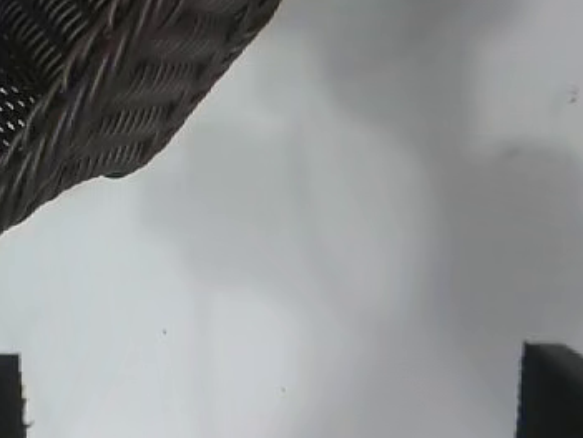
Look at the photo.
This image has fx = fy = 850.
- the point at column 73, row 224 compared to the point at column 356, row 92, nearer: the point at column 356, row 92
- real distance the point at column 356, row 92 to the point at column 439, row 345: 9 cm
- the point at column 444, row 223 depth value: 29 cm
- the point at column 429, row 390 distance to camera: 28 cm
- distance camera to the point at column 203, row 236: 33 cm
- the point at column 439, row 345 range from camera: 28 cm
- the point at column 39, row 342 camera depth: 38 cm
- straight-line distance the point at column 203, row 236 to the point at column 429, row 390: 11 cm
